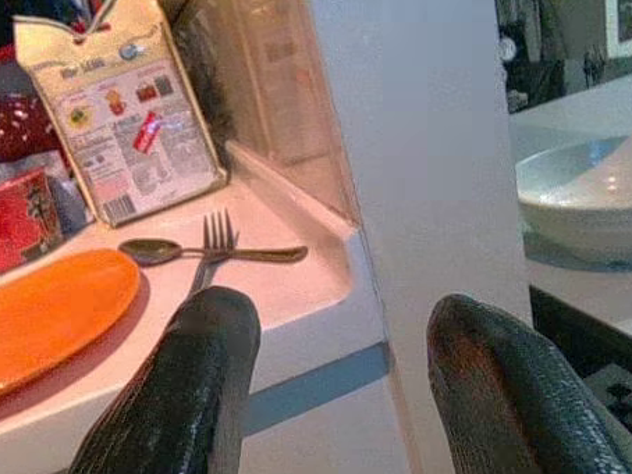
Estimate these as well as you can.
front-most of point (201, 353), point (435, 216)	point (201, 353)
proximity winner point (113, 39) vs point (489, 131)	point (489, 131)
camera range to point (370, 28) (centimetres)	25.6
